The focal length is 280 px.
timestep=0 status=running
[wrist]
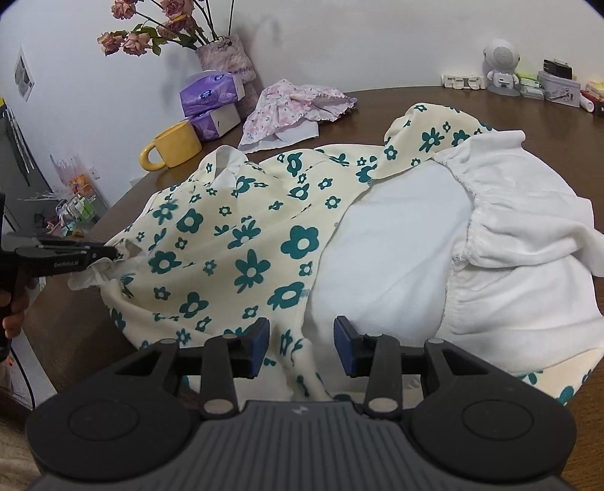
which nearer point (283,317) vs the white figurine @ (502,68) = point (283,317)
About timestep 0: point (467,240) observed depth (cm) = 16
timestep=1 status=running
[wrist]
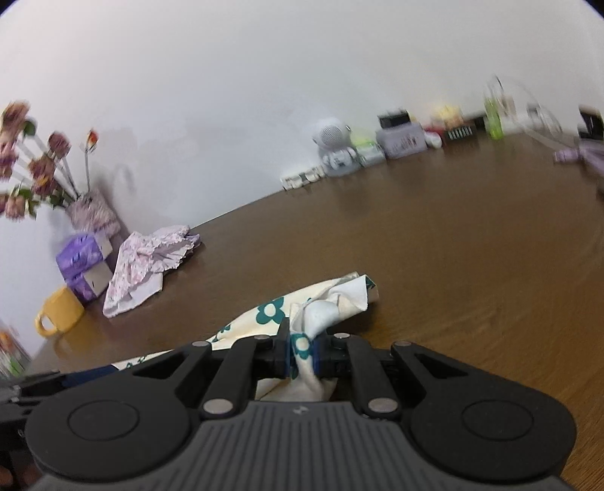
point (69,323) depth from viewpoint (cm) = 47
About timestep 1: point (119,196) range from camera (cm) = 69
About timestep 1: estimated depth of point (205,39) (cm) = 52
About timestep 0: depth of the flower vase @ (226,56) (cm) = 57
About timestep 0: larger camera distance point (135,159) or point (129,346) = point (135,159)
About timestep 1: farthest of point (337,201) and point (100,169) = point (100,169)
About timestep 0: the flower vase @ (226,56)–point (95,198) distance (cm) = 148
